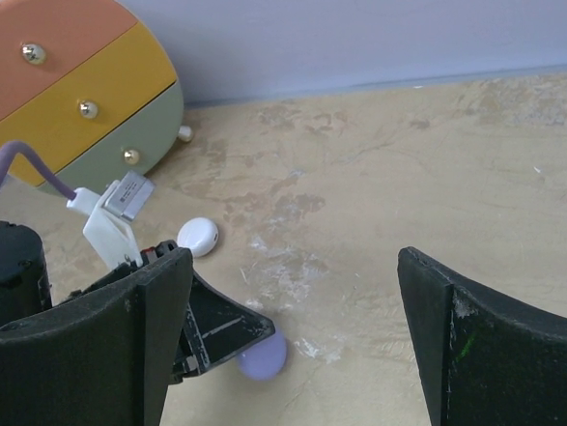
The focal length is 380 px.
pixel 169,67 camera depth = 48 cm
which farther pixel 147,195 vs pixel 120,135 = pixel 120,135
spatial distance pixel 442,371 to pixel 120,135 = 48 cm
